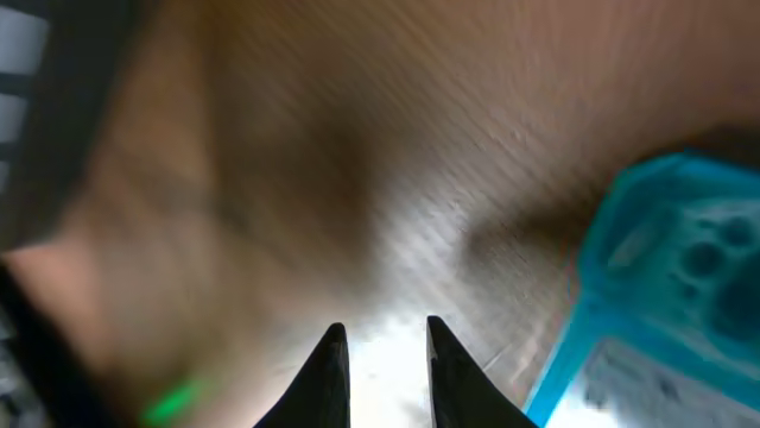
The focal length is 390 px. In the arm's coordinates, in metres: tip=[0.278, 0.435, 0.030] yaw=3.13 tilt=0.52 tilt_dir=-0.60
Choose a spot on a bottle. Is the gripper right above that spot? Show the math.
Bottle: pixel (665, 274)
Where the gripper would land: (424, 303)
Gap right in the picture ≈ 0.064 m
Gap up in the picture ≈ 0.020 m
Picture right, in the arm's axes = (cos(yaw), sin(yaw)) = (cos(3.13), sin(3.13)) = (-1.000, 0.012)
Picture up, in the arm's axes = (-sin(yaw), cos(yaw)) = (-0.012, -1.000)
Move = gap right * picture right + gap up * picture up = 0.064 * (-1.000, 0.012) + 0.020 * (-0.012, -1.000) = (-0.064, -0.019) m
Goal = tip + move = (0.278, 0.435) + (-0.064, -0.019) = (0.214, 0.416) m
Length of the move = sqrt((-0.064)^2 + (-0.019)^2) = 0.067 m
Lined up (within 0.02 m)? 0.067 >= 0.02, so no
